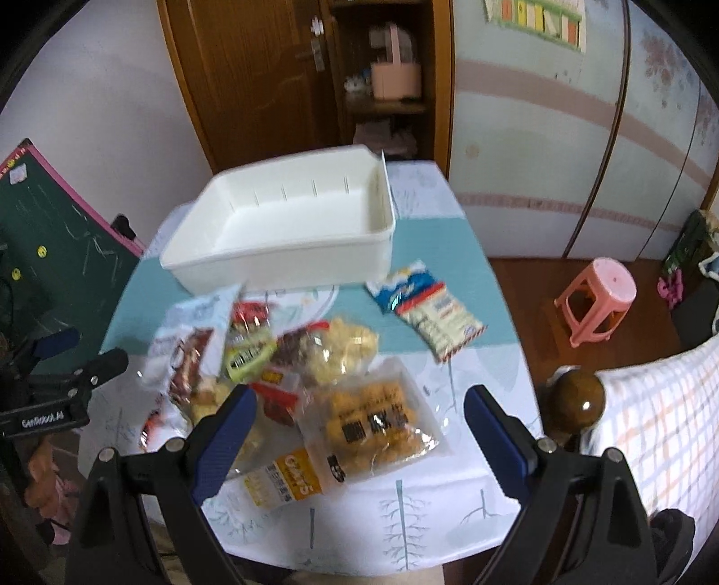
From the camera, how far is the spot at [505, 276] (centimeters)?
116.7 centimeters.
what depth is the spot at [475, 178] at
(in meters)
The spot at [475, 178] sits about 0.884 meters away.
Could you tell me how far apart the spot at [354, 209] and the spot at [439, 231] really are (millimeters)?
Best guess: 149 millimeters.
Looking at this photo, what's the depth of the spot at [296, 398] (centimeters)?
Its depth is about 22.4 centimeters.
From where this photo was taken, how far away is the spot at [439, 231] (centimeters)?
Estimated at 39.3 centimeters.
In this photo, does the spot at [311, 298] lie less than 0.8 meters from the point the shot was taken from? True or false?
True.
